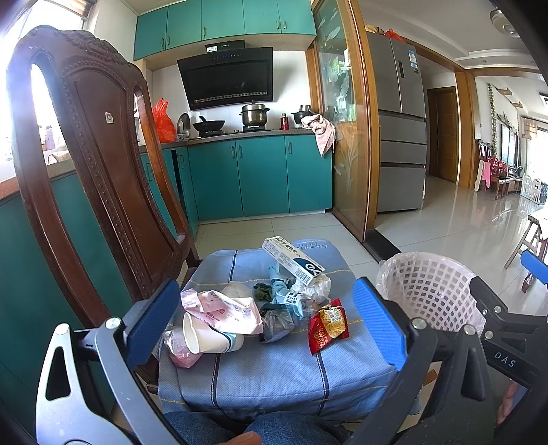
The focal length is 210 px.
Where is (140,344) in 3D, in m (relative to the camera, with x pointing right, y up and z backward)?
(-0.051, -0.050, -0.063)

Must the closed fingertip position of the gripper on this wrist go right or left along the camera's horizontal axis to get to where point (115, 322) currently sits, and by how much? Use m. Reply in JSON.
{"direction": "left", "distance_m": 0.062}

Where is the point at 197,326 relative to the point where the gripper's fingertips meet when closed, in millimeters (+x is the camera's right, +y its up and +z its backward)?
(-101, -121, -139)

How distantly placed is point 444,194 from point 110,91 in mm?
3691

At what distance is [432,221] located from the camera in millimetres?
1621

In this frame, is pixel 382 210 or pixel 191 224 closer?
pixel 191 224

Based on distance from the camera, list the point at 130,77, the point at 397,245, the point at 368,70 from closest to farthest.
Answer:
the point at 130,77 → the point at 368,70 → the point at 397,245

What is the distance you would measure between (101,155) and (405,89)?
2255mm

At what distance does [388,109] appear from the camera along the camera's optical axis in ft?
4.80

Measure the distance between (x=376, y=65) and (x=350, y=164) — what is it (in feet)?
3.39

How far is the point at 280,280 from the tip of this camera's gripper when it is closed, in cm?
30.4

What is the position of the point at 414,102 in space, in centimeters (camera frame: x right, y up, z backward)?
(144.0, 114.4, -142.5)

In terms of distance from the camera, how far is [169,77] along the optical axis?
5.889ft

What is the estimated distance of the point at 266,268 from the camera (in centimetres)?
53.0

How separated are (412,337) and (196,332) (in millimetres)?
273

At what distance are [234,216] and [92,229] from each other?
1.63 m

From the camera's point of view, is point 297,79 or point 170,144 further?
point 297,79

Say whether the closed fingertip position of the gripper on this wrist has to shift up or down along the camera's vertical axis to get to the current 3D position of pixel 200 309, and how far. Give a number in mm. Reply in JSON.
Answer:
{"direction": "down", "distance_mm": 98}

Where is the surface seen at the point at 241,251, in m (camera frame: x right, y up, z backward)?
(-0.075, -0.092, -0.630)

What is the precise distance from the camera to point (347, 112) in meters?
1.37

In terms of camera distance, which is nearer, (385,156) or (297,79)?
(385,156)

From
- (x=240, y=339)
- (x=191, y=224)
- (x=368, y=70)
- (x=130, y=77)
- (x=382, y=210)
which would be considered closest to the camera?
(x=240, y=339)

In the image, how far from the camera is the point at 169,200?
1.635 ft

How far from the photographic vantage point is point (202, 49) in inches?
60.45

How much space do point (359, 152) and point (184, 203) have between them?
1.30m

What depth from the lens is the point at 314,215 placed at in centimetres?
193.7

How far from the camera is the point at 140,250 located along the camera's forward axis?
0.32 m
